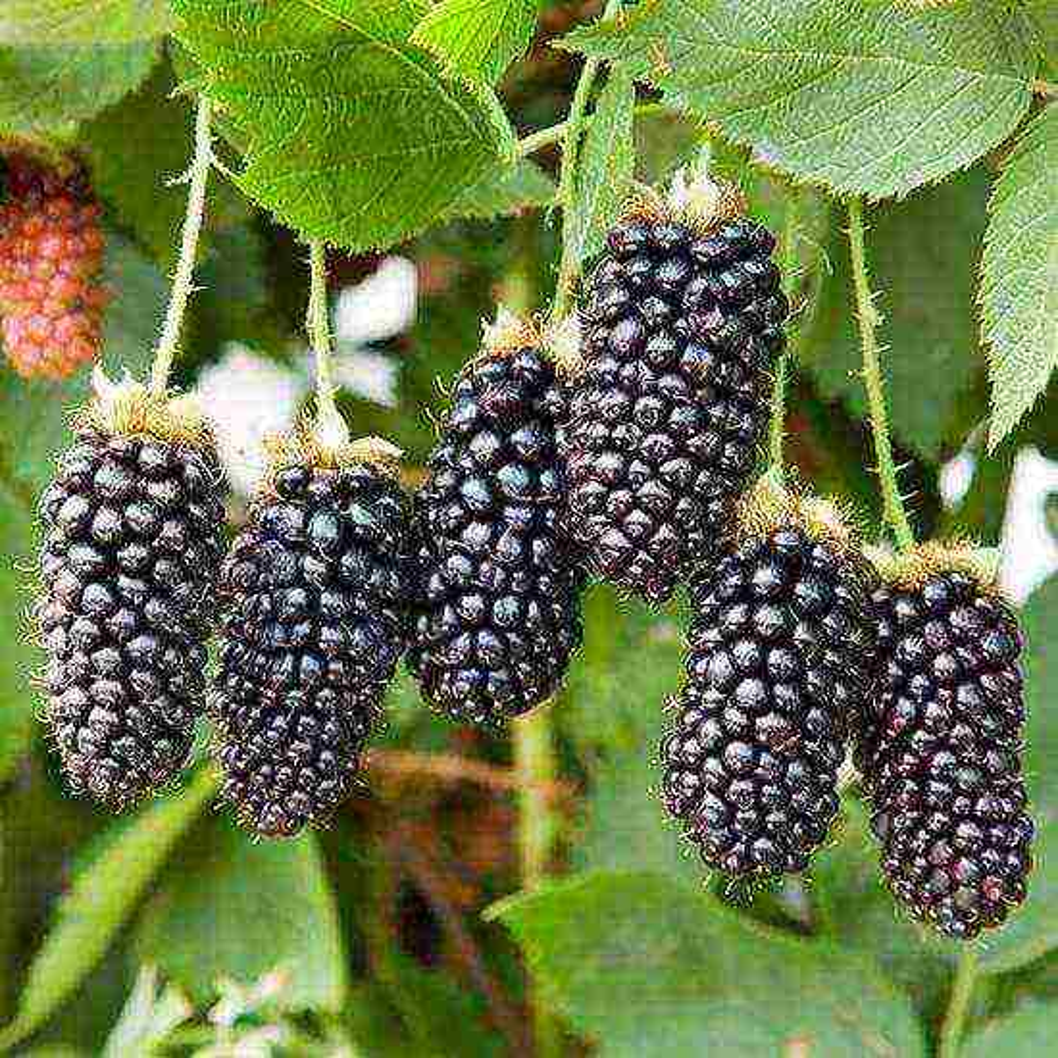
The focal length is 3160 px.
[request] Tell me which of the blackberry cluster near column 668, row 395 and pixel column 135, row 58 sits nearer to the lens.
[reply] The blackberry cluster near column 668, row 395
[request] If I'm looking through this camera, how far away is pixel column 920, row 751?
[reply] 30.8 centimetres
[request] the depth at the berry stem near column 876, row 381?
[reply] 32.4 centimetres
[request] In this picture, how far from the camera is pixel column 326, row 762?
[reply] 30.5 centimetres
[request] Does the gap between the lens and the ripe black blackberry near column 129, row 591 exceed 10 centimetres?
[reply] Yes
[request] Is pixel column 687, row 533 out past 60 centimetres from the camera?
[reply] No
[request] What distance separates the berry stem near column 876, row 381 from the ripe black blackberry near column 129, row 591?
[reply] 8.0 centimetres
